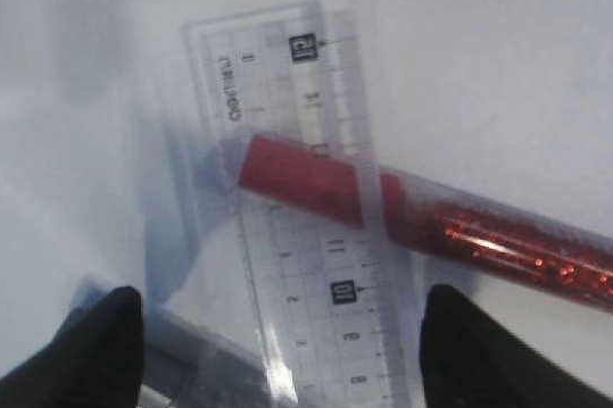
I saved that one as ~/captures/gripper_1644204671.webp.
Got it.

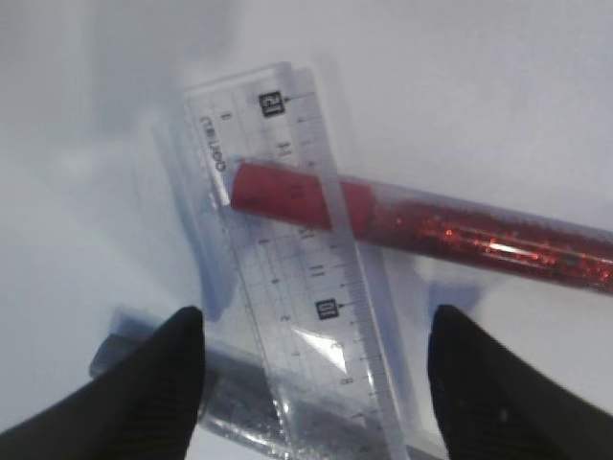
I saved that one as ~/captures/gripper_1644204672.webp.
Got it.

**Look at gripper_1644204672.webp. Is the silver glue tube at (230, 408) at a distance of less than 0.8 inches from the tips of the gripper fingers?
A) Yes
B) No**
B

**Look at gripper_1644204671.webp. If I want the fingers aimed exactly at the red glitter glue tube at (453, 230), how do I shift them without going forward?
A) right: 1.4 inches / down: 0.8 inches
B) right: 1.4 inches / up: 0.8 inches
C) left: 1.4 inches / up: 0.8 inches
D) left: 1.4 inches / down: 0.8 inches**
B

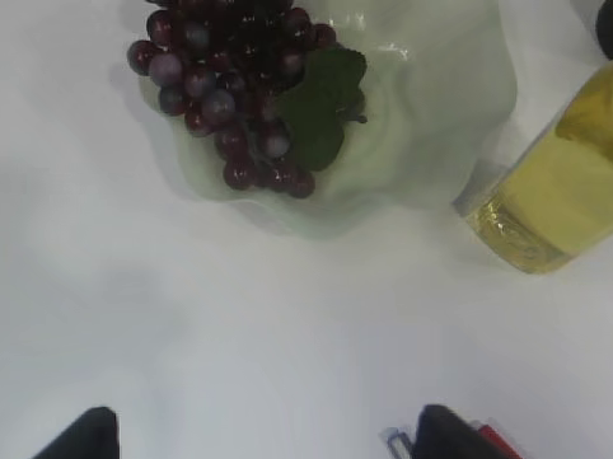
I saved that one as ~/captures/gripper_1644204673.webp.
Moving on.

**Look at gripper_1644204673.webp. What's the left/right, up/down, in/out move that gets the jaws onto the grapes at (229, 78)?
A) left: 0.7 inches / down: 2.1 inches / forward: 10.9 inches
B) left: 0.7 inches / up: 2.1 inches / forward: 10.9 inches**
B

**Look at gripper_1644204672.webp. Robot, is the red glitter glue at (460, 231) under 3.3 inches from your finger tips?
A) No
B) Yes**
B

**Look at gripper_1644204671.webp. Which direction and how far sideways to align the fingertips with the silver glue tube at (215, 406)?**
Left: 0.6 inches.

